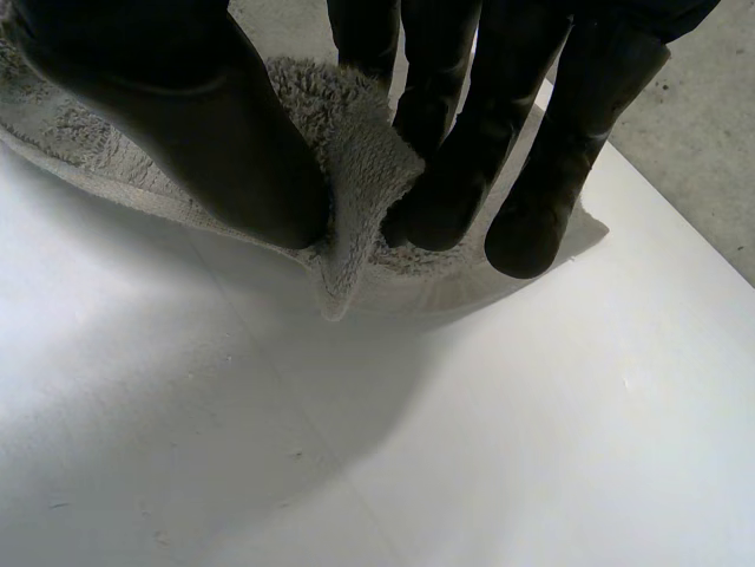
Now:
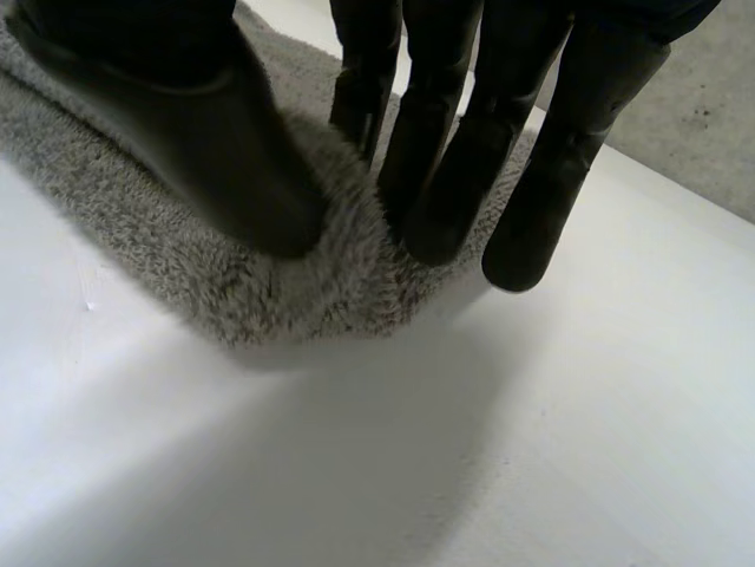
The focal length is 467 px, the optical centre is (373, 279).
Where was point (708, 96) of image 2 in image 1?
[672, 70]
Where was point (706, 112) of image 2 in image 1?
[665, 86]
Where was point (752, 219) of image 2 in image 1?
[675, 203]
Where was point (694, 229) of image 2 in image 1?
[597, 201]
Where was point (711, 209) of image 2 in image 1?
[638, 186]
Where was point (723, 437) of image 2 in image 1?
[471, 380]
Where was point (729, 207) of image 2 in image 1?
[660, 187]
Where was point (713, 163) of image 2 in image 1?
[657, 141]
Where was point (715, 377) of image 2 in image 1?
[504, 332]
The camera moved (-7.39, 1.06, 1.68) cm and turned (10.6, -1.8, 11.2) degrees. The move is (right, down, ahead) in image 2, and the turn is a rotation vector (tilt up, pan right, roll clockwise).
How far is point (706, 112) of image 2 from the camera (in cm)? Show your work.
Match in image 1: (665, 86)
Lens distortion: small
With the camera's turn undone = (665, 86) rotated by (-10.6, 1.8, -11.2) degrees = (632, 127)
Shift in x = 632 − 706 = -74 px
Pixels from centre = 632 − 373 = 259 px
Depth = (focal length × move right − pixels from centre × move ahead) ÷ shift = (467 × (-7.39) − 259 × 1.68) ÷ (-74) = (-3451.13 − 435.12) ÷ (-74) = -3886.25 ÷ (-74) = 52.5 cm
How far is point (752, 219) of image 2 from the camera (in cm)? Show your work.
Match in image 1: (675, 203)
Lens distortion: small
With the camera's turn undone = (675, 203) rotated by (-10.6, 1.8, -11.2) degrees = (676, 231)
Shift in x = 676 − 752 = -76 px
Pixels from centre = 676 − 373 = 303 px
Depth = (focal length × move right − pixels from centre × move ahead) ÷ shift = (467 × (-7.39) − 303 × 1.68) ÷ (-76) = (-3451.13 − 509.04) ÷ (-76) = -3960.17 ÷ (-76) = 52.1 cm
